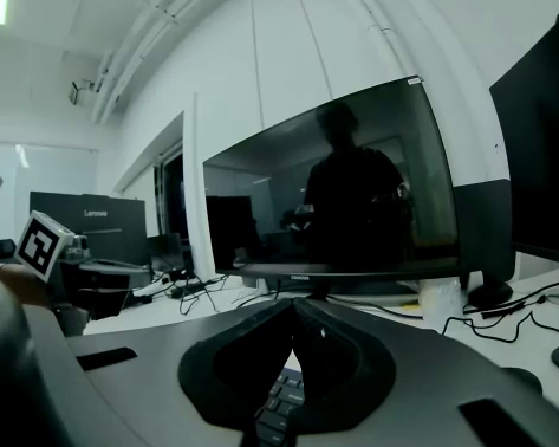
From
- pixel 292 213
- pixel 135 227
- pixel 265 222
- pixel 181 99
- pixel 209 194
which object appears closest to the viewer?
pixel 292 213

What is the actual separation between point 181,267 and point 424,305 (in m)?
0.991

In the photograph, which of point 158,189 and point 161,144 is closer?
point 161,144

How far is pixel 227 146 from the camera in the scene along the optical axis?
79.7cm

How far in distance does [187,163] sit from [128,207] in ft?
1.291

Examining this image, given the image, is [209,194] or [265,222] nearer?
[265,222]

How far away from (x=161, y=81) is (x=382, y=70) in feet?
5.962

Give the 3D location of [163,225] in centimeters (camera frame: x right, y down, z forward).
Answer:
(-104.2, 2.6, 148.3)

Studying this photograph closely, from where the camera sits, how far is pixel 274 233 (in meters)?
0.416

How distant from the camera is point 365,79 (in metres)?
0.464

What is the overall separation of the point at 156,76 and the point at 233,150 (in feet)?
6.125

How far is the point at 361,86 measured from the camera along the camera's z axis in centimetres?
47.7

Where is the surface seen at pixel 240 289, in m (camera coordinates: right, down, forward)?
(-0.150, 0.251, 0.667)

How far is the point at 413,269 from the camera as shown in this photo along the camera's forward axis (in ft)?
0.853

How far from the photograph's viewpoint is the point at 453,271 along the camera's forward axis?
0.219 meters

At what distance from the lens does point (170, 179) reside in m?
1.488

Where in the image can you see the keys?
[275,396]

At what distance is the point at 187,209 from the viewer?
946 mm
